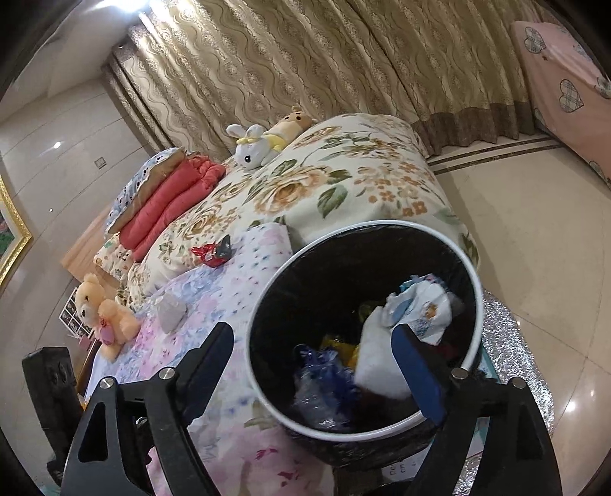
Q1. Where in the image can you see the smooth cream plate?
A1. I don't see a smooth cream plate.

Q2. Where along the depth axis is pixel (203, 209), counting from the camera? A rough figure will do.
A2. 0.71 meters

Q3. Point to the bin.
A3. (366, 327)

